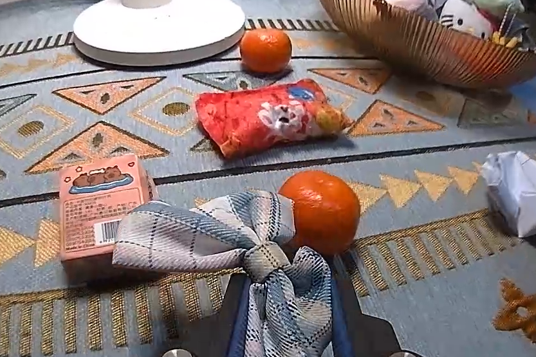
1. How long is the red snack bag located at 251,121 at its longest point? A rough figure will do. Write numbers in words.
Seventy-seven millimetres.
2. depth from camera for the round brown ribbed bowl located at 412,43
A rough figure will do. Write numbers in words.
Two hundred sixty-eight millimetres.
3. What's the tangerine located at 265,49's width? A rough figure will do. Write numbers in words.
Thirty-nine millimetres.
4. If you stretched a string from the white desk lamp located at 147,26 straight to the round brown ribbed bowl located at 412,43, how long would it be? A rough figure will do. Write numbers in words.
Two hundred seventeen millimetres.
